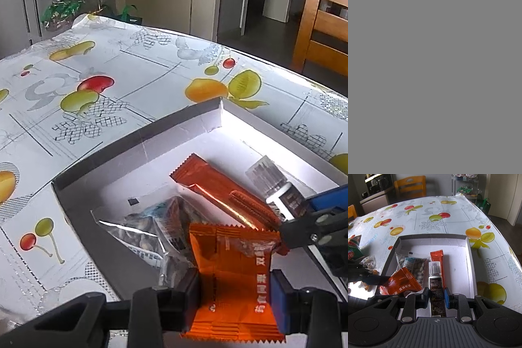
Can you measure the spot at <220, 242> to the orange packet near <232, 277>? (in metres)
0.021 meters

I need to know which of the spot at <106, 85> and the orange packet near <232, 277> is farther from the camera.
The spot at <106, 85>

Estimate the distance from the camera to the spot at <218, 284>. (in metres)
0.139 meters

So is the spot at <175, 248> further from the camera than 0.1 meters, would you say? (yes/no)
Yes

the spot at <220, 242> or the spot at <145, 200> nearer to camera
The spot at <220, 242>

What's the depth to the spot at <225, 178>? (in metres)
0.253 meters

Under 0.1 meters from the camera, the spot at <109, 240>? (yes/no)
No

